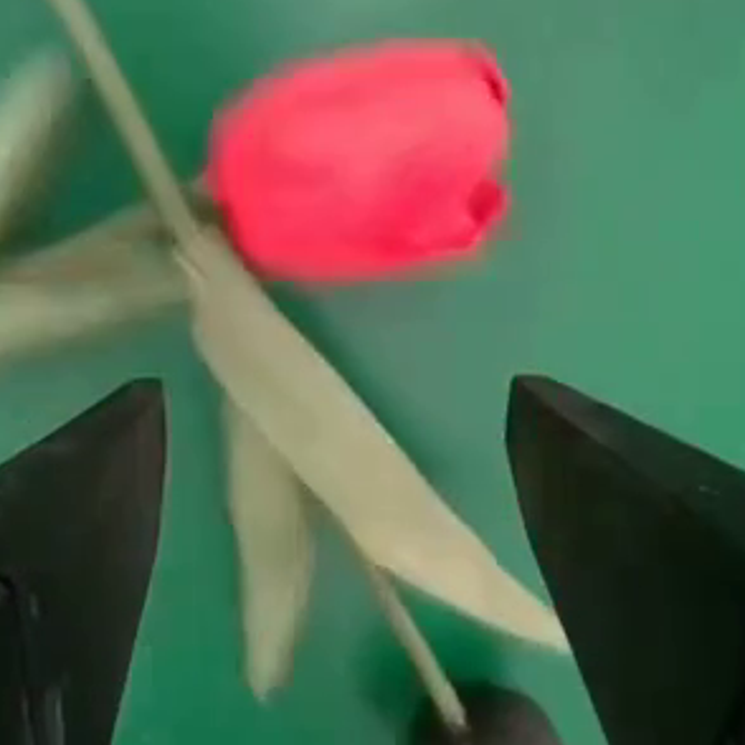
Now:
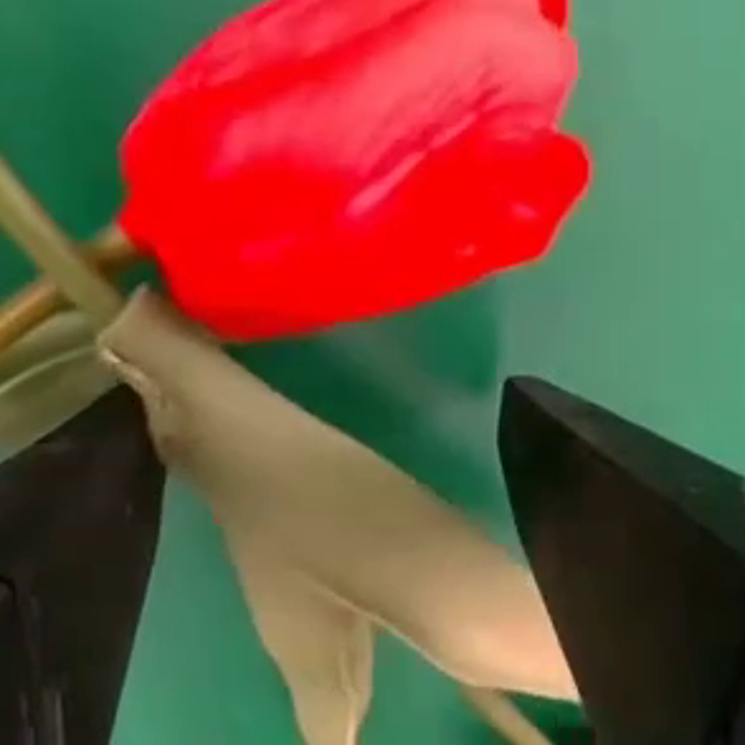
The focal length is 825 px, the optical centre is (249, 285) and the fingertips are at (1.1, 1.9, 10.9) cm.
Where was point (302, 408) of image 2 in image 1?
[302, 336]
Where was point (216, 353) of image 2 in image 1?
[250, 281]
